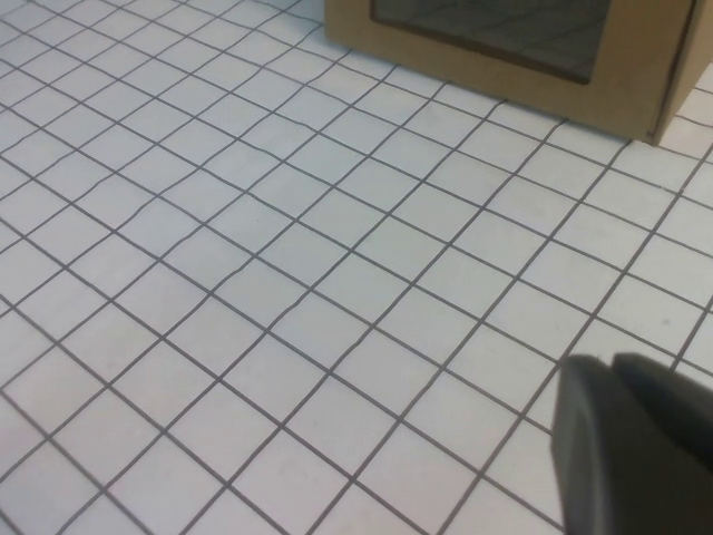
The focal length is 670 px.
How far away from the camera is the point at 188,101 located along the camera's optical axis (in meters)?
0.55

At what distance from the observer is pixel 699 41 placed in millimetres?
423

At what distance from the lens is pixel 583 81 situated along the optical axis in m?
0.46

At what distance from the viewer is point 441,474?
1.069 feet

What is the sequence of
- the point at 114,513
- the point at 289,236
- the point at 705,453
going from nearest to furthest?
the point at 705,453, the point at 114,513, the point at 289,236

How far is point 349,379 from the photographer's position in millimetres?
365

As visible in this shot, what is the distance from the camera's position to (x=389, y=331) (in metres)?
0.38

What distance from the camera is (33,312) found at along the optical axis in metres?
0.42

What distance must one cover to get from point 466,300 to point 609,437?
30.7 cm

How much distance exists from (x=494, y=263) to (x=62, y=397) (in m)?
0.26

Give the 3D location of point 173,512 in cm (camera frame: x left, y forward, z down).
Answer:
(8.4, 32.6, 11.4)

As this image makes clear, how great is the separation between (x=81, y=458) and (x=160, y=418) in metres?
0.04

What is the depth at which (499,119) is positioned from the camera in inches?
19.69

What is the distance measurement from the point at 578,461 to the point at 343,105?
0.47 m

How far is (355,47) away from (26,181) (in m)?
0.28

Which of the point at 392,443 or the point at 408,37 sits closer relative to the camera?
the point at 392,443

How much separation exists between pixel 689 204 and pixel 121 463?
0.37 m

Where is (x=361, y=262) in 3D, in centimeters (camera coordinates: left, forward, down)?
(-0.9, 42.1, -0.8)

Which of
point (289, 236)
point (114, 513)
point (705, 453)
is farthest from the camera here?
point (289, 236)

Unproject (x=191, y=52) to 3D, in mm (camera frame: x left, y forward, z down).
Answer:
(139, 602, -198)

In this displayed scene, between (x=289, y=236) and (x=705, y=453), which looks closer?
(x=705, y=453)

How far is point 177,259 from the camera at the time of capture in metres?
0.44
